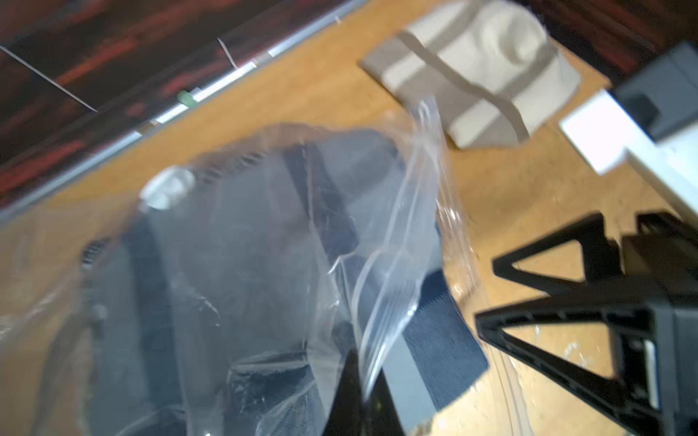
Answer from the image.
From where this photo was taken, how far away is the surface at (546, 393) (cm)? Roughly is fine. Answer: Around 28 cm.
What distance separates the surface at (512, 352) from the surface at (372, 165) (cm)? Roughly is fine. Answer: Somewhere around 16 cm.
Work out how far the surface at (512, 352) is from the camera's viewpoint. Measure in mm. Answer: Around 133 mm.
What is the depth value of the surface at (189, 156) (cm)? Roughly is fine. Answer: Its depth is about 39 cm.
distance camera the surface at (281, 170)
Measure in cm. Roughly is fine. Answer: 23 cm or so.
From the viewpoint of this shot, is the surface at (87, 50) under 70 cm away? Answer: Yes
